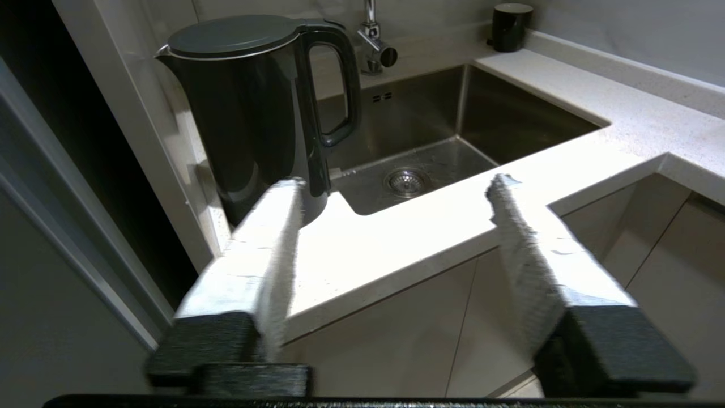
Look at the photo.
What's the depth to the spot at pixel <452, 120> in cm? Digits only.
99.4

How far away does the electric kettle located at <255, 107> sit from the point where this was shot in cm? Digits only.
35.2

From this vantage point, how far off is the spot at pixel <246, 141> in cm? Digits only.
37.4

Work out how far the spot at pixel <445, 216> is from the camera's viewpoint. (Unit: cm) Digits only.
47.7

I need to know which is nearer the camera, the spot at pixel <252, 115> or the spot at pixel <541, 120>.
spot at pixel <252, 115>

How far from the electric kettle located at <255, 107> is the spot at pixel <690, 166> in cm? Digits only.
64.0

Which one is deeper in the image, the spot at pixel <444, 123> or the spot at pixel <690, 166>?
spot at pixel <444, 123>

